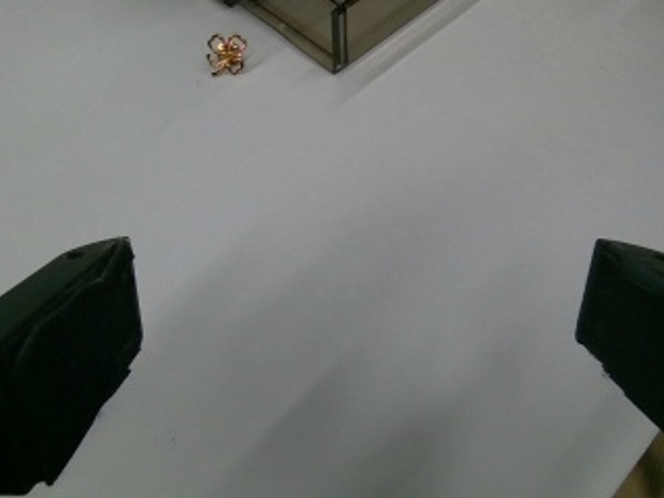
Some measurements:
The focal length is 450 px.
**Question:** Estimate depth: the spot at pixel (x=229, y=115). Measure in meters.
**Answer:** 0.192 m

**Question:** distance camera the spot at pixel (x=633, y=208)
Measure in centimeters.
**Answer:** 15.4 cm

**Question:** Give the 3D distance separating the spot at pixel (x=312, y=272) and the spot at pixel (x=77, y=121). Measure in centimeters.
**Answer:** 13.2 cm

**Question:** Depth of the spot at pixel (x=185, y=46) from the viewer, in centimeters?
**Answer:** 21.5 cm

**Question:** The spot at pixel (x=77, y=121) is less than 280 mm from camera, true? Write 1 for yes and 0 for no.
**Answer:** 1

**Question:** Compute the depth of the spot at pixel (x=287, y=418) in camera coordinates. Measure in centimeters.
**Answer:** 13.3 cm

